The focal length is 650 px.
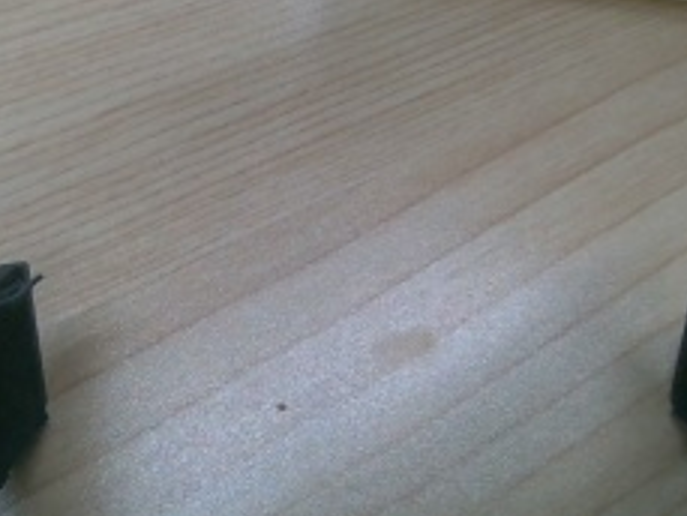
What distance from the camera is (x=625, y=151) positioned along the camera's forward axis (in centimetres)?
12.0

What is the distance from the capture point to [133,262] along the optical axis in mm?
104

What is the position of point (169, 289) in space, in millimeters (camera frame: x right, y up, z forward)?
(-28, -5, 103)

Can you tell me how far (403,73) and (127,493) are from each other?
0.087m

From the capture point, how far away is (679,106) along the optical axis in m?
0.126

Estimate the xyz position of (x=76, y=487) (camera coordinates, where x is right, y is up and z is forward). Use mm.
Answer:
(-38, -32, 89)

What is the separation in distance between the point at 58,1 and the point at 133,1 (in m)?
0.015

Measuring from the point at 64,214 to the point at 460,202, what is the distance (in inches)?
2.66

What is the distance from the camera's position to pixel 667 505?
3.73 inches

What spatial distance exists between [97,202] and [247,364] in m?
0.039

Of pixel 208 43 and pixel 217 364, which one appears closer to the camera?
pixel 217 364

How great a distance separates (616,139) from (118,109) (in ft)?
0.299

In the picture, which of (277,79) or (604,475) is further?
(277,79)

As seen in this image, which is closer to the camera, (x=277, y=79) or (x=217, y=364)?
(x=217, y=364)

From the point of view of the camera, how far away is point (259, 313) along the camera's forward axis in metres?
0.102

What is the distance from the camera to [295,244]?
4.25 inches

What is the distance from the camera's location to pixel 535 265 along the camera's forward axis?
10.9 cm

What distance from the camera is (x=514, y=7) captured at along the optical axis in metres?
0.134

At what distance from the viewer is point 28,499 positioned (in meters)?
0.088

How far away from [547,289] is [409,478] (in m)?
0.038

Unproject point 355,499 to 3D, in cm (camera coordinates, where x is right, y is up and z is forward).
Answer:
(0.1, -3.4, 9.2)
